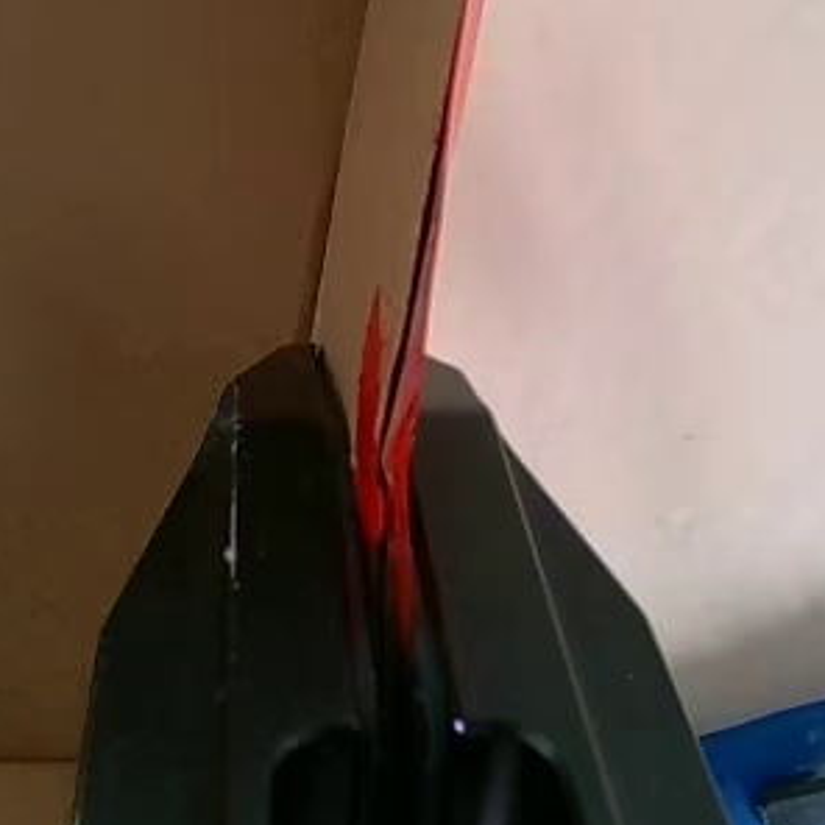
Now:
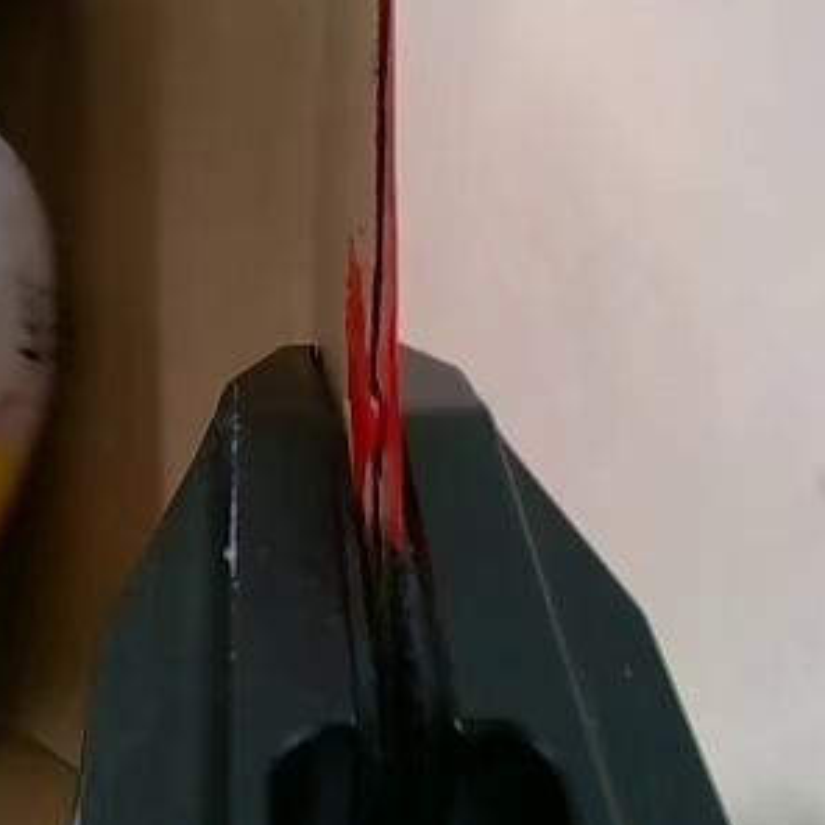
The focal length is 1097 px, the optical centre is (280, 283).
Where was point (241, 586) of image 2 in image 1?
on the gripper
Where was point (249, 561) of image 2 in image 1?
on the gripper
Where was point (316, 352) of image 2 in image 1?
on the gripper
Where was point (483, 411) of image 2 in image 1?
on the gripper
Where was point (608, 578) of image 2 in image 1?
on the gripper
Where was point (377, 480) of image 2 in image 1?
on the gripper
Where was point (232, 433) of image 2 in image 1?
on the gripper
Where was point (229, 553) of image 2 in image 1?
on the gripper
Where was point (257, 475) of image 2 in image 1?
on the gripper
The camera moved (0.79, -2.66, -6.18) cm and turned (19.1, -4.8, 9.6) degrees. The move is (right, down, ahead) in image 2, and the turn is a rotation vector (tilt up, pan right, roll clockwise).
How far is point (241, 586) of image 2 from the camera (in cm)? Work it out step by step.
Same point in image 1: it moves with the camera, so can't triangulate
Depth by eye: about 6.2 cm
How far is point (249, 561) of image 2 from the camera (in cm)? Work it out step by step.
Same point in image 1: it moves with the camera, so can't triangulate
Depth by eye: about 6.3 cm
